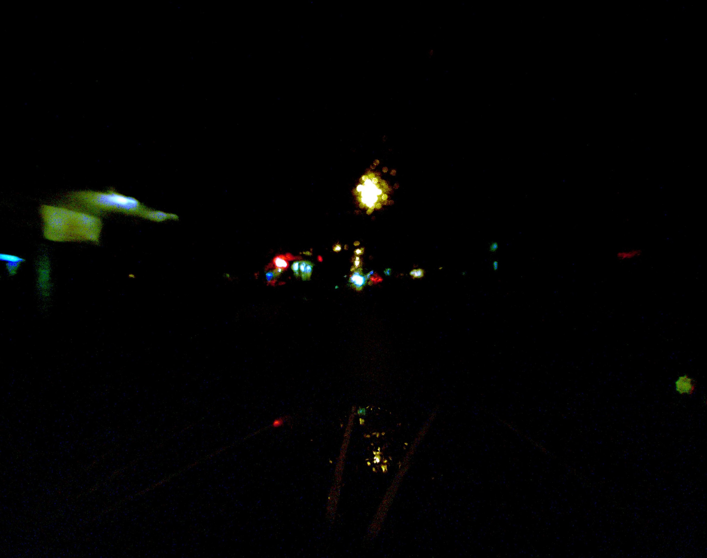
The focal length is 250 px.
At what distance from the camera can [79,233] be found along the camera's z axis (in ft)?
21.4

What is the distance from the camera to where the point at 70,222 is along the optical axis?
6.31 metres

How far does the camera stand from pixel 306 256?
30079 millimetres

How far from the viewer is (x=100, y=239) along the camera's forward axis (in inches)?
276

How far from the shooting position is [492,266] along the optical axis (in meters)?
17.5

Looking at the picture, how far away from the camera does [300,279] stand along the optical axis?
3149 centimetres

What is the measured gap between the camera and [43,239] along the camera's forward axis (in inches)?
227

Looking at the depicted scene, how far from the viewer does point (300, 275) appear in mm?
31311

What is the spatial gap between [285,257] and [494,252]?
16.6m

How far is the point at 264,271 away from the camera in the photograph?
19.2 meters

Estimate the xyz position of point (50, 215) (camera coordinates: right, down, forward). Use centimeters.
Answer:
(-723, -157, 590)

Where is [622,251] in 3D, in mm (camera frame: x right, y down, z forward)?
(9663, -1084, 8980)

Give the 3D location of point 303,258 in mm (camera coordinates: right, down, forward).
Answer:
(-5293, -2355, 25376)

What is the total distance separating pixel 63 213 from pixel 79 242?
761 mm
